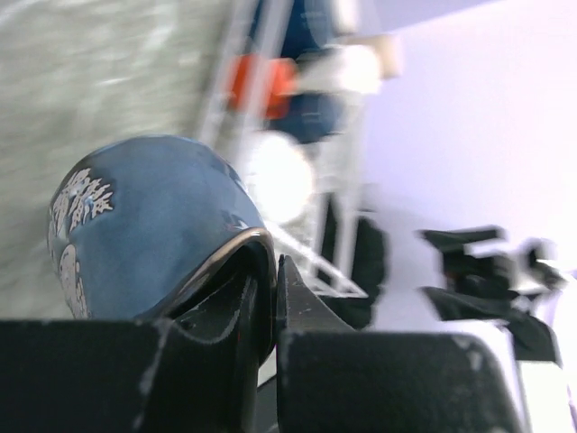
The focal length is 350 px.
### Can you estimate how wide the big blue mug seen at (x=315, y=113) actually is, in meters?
0.07m.

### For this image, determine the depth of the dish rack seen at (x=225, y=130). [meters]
0.46m.

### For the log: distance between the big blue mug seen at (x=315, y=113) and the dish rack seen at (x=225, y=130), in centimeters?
12cm.

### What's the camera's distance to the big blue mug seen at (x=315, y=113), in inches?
16in.

